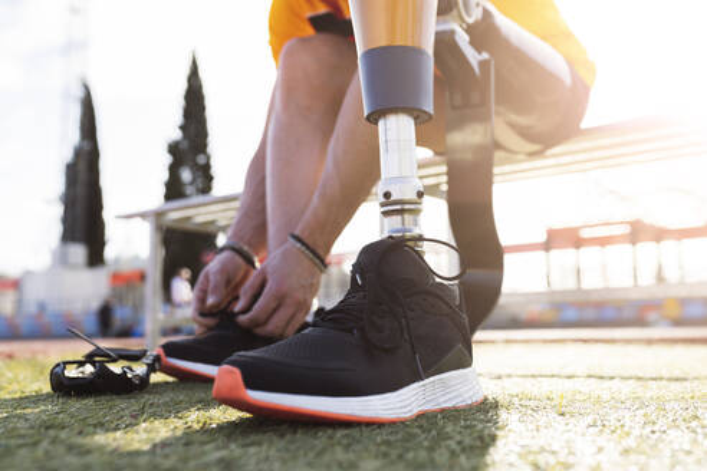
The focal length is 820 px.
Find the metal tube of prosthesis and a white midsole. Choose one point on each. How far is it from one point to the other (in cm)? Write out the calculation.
Metal tube of prosthesis: pixel (398, 175), depth ~ 91.8 cm
White midsole: pixel (393, 401), depth ~ 83.5 cm
Difference in the image plane ~ 23.5 cm
Depth difference = 91.8 - 83.5 = 8.3 cm
Distance = sqrt(difference in the image plane**2 + depth difference**2) = sqrt(23.5**2 + 8.3**2) = 24.9 cm
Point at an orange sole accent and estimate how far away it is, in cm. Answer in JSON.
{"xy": [279, 411], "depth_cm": 80.5}
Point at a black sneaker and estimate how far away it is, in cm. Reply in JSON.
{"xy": [365, 351], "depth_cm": 84.9}
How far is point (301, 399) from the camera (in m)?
0.802
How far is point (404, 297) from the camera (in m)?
0.894
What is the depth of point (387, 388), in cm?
83.6
